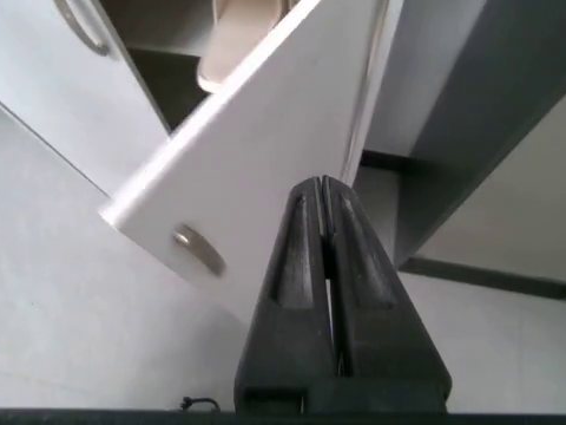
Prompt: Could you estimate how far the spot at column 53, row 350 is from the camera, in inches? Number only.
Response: 42.9

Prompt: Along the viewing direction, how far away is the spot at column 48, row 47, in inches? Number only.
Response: 16.4

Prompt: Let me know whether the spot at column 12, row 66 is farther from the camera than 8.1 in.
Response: Yes

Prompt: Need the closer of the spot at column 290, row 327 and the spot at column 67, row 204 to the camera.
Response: spot at column 290, row 327

